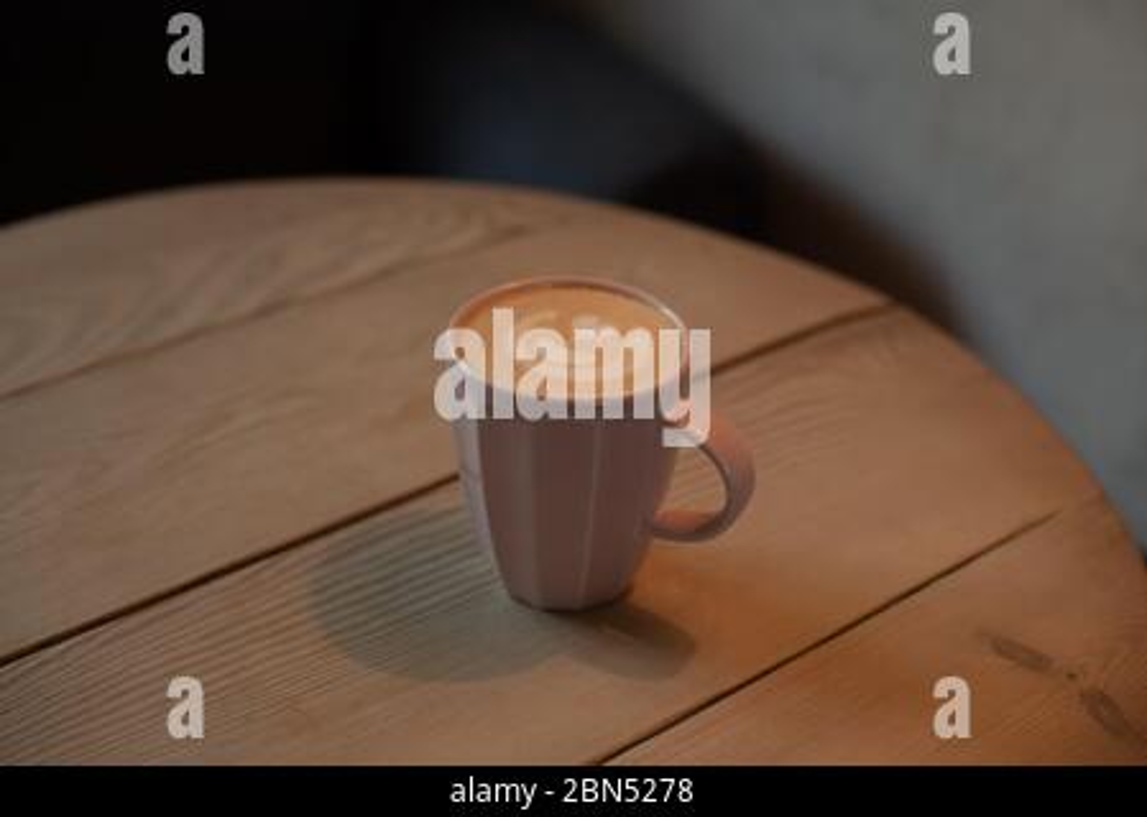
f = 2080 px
The mug handle has a depth from the camera of 29.5 in.
The distance of the mug handle at (731, 478) from the pink mug at (583, 486) is about 2.1 in.
The range from the camera to the mug rim is 30.8 in.
The real-world distance between pixel (588, 361) and the mug rim at (573, 282) is approximately 1.9 in.
The distance from the camera to pixel (954, 488) is 33.5 in.
The image puts pixel (588, 361) at a depth of 29.3 in.
Looking through the camera, the pink mug at (583, 486) is about 29.3 in away.
The distance from the camera to pixel (622, 330) is 30.3 in.
